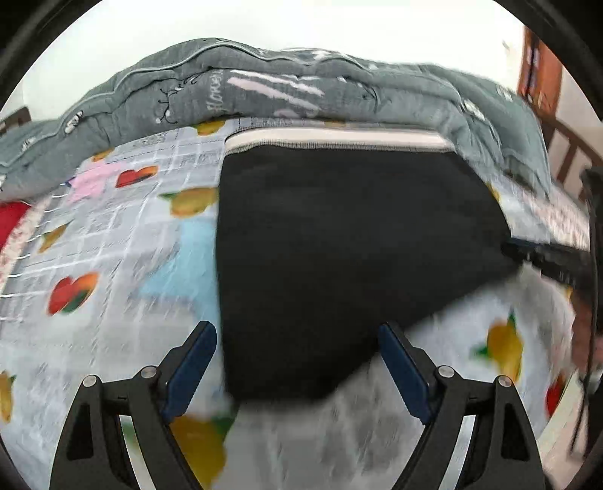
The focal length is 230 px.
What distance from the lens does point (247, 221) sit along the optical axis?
0.568 feet

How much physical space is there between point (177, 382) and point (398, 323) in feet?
0.414

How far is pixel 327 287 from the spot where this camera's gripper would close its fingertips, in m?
0.029

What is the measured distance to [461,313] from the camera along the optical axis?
0.147 metres

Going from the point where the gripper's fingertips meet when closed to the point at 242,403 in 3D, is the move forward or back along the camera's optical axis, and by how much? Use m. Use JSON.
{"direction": "back", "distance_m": 0.024}

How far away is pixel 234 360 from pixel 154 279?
0.097m

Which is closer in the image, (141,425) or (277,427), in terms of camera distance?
(141,425)

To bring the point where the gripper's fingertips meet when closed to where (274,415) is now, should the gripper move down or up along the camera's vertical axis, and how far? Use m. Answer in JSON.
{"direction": "down", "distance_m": 0.047}

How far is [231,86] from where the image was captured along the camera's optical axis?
31.7 centimetres

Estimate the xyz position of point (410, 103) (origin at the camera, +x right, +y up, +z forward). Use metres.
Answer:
(0.248, 0.350, 0.380)

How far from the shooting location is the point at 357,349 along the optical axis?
12.4 centimetres

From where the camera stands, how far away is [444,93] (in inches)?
14.05

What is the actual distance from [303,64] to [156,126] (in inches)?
12.63

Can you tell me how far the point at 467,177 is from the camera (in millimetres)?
229

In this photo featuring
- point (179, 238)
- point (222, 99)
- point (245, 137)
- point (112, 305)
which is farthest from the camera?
point (222, 99)

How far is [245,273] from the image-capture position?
0.148 m

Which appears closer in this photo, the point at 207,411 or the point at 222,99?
the point at 207,411

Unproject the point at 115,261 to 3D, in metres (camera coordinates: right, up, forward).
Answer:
(-0.171, 0.000, 0.168)

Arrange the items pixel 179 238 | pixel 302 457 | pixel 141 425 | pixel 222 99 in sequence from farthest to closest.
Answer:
pixel 222 99
pixel 179 238
pixel 302 457
pixel 141 425

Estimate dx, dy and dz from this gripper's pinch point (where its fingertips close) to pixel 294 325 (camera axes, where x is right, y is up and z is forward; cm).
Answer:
(-0.2, -0.1, -0.2)

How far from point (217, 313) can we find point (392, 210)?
6.33 inches

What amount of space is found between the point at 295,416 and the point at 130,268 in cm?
17.4

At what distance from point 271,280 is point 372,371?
83 mm

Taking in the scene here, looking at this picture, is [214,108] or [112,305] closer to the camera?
[112,305]

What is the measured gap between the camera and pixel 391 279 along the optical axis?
0.147 meters

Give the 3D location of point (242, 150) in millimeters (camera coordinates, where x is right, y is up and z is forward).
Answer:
(-63, 127, 239)

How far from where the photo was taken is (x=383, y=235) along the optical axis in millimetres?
167
